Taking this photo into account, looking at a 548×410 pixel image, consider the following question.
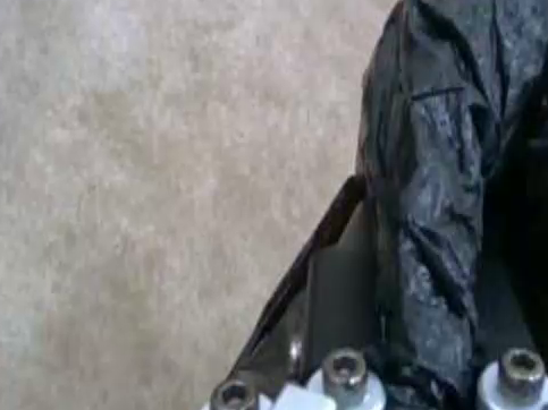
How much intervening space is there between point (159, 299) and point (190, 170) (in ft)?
0.400

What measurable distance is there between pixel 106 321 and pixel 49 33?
238mm

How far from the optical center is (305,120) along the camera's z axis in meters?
0.707

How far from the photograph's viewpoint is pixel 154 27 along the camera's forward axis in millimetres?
650

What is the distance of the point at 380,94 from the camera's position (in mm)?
121

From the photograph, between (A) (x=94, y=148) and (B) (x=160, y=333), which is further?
(A) (x=94, y=148)

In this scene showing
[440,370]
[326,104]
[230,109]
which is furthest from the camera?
[326,104]

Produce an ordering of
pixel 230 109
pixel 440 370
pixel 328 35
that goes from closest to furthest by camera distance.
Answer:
1. pixel 440 370
2. pixel 230 109
3. pixel 328 35

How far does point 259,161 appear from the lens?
63.4 centimetres

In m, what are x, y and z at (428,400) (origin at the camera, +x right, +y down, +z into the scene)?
(0.025, 0.024, 0.087)

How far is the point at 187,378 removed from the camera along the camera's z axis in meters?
0.474

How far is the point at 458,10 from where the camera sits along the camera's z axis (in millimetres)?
116

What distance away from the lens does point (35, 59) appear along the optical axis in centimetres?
55.3

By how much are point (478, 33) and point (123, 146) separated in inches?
18.71

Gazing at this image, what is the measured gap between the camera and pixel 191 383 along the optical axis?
18.63 inches

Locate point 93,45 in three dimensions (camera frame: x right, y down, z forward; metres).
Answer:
(-0.178, -0.120, 0.595)

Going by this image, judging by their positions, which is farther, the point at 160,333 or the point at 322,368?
the point at 160,333

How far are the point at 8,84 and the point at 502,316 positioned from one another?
20.41 inches

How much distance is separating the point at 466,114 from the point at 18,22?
54.6 cm

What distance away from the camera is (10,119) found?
0.511m

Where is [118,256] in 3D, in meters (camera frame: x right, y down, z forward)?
(-0.131, 0.034, 0.497)

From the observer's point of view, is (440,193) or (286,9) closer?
(440,193)

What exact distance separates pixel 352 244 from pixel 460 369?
36 mm
